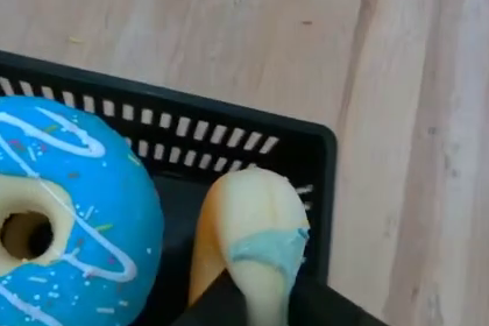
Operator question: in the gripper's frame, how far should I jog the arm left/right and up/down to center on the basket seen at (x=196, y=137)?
left: 0.9 inches, then up: 1.2 inches

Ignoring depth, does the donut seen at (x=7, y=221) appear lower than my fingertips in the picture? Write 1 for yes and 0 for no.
0

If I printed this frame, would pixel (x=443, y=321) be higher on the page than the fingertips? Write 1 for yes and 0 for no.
0

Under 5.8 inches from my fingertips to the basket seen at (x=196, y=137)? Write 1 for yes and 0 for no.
1

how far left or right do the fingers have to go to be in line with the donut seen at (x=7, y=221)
left: 3.0 inches

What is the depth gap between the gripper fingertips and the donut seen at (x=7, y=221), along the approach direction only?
about 0.4 inches

